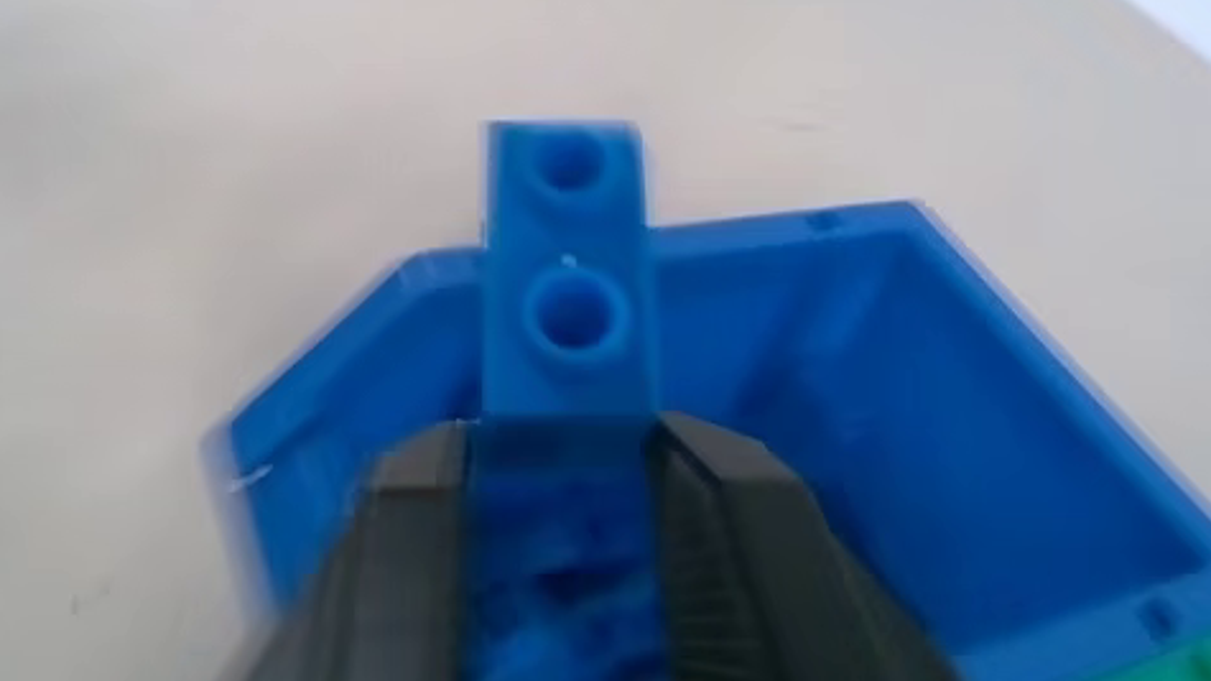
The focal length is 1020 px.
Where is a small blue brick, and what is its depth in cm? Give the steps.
Position in the image: (572, 343)
Edges: (485, 276), (651, 276)
Size in pixels = 651 − 485 = 166 px
Actual size ≈ 1.6 cm
Depth = focal length × actual size ÷ size in pixels = 1020 × 1.6 ÷ 166 = 9.8 cm
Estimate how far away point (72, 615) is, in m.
0.221
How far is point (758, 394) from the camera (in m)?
0.263
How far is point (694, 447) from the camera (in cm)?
8.6
